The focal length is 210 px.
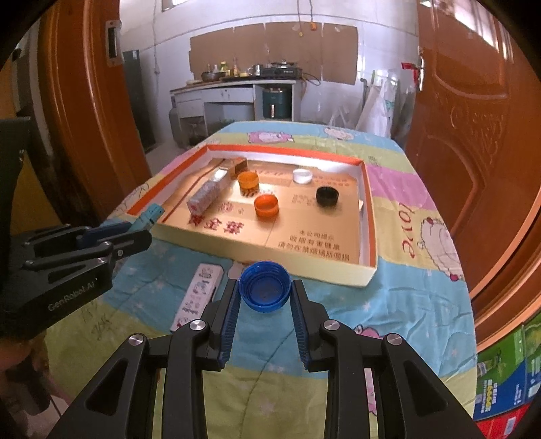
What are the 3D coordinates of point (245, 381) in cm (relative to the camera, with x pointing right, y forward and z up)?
(-1.6, 12.9, -11.5)

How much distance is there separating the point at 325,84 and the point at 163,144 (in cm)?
218.6

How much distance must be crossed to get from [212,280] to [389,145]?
0.576 m

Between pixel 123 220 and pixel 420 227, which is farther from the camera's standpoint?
pixel 123 220

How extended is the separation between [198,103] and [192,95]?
112 millimetres

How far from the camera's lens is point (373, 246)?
183mm

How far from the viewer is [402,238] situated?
0.227m

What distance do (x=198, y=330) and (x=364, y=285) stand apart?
0.529ft

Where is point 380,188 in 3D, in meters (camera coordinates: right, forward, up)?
(0.192, 0.311, 0.072)

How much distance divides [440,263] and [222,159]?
0.411 metres

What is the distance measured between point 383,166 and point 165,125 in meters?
2.879

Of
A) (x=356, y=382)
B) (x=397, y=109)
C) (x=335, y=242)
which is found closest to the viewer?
(x=356, y=382)

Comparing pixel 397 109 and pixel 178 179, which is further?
pixel 397 109

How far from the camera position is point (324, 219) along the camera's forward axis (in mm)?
249

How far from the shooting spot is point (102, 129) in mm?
232

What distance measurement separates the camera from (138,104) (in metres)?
1.947

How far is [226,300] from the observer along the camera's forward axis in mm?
93

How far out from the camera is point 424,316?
15.1 centimetres

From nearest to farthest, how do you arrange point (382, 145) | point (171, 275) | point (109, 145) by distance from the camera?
1. point (171, 275)
2. point (109, 145)
3. point (382, 145)

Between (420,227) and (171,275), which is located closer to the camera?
(171,275)

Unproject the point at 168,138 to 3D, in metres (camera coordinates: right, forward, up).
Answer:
(-1.375, 2.487, 1.298)

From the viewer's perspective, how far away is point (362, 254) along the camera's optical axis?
0.682 ft

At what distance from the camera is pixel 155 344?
0.063 m
